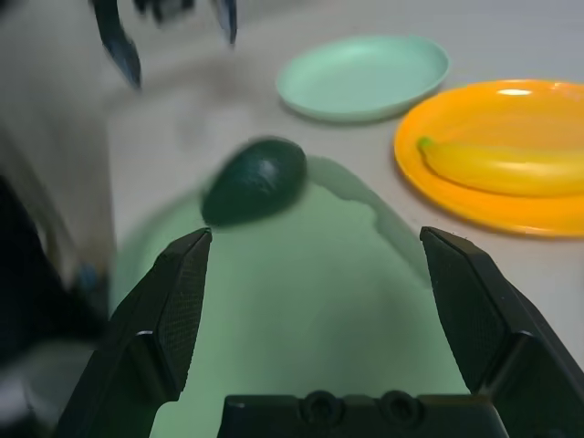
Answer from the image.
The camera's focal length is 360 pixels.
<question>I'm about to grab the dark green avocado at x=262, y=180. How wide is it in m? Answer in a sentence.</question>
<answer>It's about 0.057 m across.</answer>
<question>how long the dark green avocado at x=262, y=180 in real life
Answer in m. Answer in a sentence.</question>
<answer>It's 0.093 m long.</answer>
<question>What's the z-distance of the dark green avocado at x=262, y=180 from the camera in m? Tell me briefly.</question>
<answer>Looks like 0.277 m.</answer>
